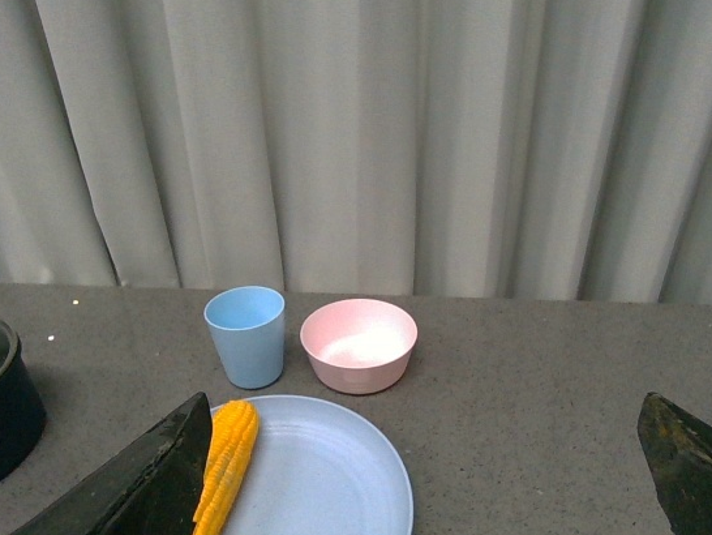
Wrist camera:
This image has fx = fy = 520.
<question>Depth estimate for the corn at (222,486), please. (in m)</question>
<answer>0.372</answer>
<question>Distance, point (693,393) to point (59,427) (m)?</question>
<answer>0.621</answer>
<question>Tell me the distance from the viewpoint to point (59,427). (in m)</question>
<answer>0.491</answer>
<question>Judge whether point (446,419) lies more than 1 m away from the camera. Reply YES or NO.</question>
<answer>NO</answer>
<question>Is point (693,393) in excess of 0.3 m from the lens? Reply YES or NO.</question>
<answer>YES</answer>
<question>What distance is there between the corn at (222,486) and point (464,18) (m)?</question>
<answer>0.492</answer>
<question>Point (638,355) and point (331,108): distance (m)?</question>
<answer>0.434</answer>
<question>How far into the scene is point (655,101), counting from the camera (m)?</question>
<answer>0.568</answer>
